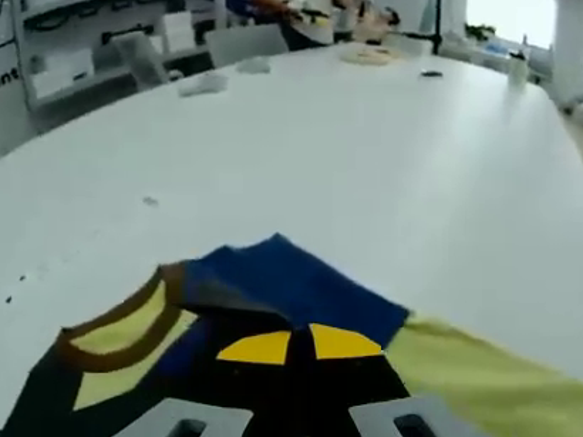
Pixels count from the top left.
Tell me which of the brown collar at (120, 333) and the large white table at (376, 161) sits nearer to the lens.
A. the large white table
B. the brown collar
B. the brown collar
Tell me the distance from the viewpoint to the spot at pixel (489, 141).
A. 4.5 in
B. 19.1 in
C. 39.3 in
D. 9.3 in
B. 19.1 in
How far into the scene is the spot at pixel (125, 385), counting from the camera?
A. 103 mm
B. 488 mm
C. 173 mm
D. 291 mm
C. 173 mm
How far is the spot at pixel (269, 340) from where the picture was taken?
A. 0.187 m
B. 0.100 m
B. 0.100 m
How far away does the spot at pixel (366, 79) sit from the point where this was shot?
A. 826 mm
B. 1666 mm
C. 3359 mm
A. 826 mm
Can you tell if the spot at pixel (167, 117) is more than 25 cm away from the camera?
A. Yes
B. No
A. Yes
